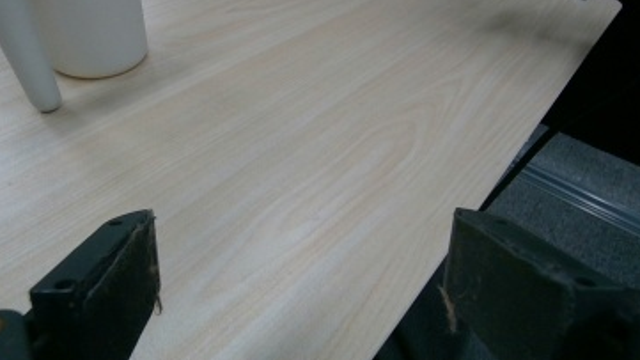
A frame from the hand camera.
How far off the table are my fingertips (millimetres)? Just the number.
59
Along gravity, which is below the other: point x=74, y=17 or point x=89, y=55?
point x=89, y=55
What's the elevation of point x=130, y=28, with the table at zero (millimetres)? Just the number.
27
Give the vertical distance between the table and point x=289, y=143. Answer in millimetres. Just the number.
0
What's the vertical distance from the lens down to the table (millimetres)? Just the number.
148
